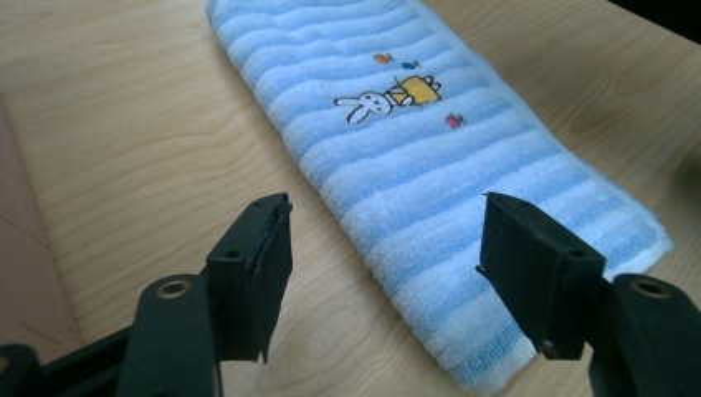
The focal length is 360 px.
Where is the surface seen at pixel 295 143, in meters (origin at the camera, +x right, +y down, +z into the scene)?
(-0.025, -0.025, 0.166)

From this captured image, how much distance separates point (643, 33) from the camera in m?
0.282

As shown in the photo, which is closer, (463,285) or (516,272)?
(516,272)

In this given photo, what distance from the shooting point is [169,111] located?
0.635 ft

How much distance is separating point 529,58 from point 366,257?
7.90 inches

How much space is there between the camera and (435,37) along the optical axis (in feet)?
0.722

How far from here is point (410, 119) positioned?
0.178 m

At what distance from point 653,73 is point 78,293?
36.3cm

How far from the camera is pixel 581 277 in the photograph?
0.226 ft

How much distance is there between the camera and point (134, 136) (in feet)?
0.596

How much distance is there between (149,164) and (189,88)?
2.23 inches

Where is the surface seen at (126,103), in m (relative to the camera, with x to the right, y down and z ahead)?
(-0.122, -0.052, 0.195)

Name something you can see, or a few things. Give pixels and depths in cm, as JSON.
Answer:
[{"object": "towel", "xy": [429, 166], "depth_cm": 16.3}, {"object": "small rabbit motif", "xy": [384, 101], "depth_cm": 18.5}]

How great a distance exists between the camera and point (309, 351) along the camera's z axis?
0.131 metres

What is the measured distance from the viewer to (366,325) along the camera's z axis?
0.455 feet

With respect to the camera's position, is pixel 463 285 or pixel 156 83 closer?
pixel 463 285

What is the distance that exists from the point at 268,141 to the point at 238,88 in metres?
0.046

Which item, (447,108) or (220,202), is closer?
(220,202)
